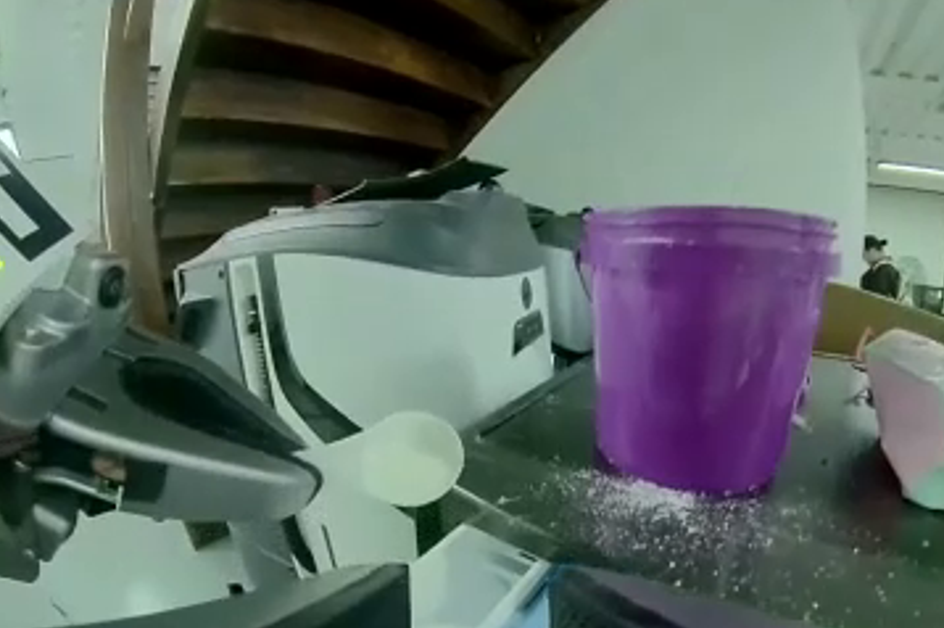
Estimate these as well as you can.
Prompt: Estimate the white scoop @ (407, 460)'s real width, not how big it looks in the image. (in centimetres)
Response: 5.6 centimetres.

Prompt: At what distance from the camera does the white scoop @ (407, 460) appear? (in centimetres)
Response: 18.1 centimetres.

